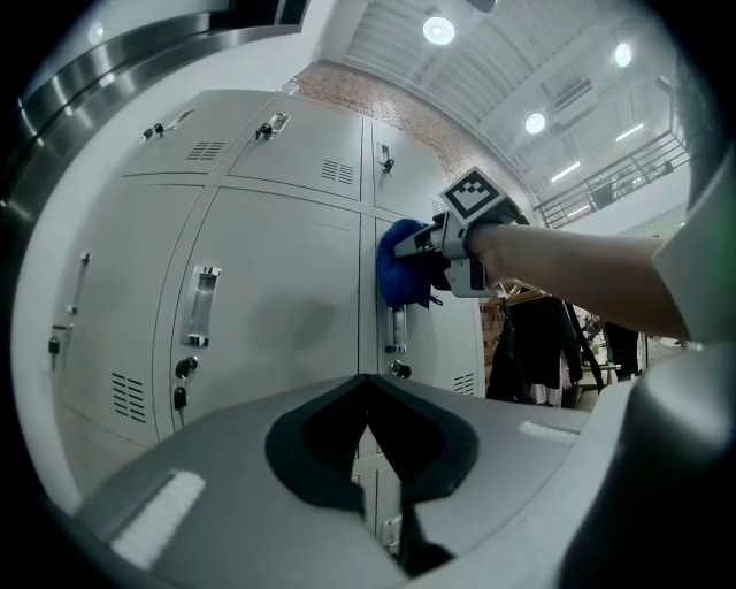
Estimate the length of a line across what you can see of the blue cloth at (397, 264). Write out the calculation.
Actual size: about 8.4 cm
Opposite edges: (377, 264), (429, 264)
Size in the image = 429 - 377 = 52 px
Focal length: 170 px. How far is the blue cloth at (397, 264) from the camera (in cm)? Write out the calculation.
Distance = focal length * actual size / size in the image = 170 * 8.4 / 52 = 27.5 cm
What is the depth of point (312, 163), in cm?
30.4
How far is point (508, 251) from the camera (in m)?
0.16
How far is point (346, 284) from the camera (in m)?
0.27
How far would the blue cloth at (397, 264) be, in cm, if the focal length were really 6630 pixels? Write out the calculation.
Distance = focal length * actual size / size in the image = 6630 * 8.4 / 52 = 1071.0 cm
